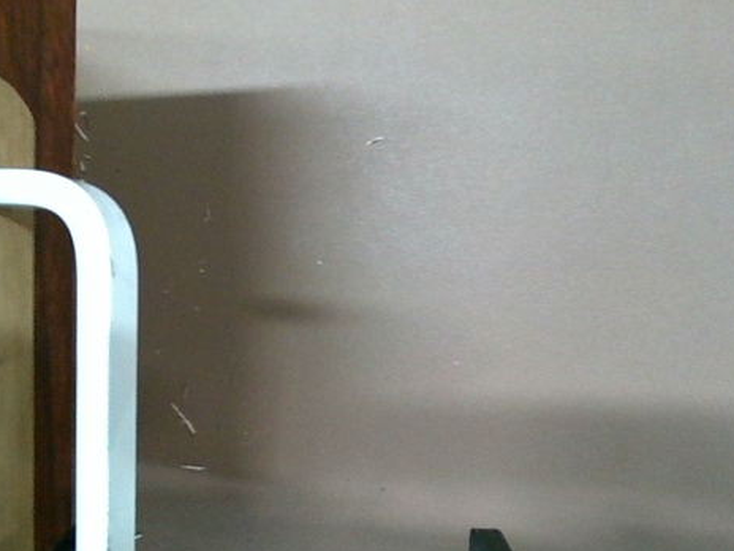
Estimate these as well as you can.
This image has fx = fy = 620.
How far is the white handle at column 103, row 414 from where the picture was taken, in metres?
The depth is 0.116 metres.

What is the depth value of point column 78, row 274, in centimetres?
Approximately 11.7 centimetres.

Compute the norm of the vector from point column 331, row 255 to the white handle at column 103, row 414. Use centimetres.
Best guess: 15.5 centimetres.

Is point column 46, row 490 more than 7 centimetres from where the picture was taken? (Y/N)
Y.

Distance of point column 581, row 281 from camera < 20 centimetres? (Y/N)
N.

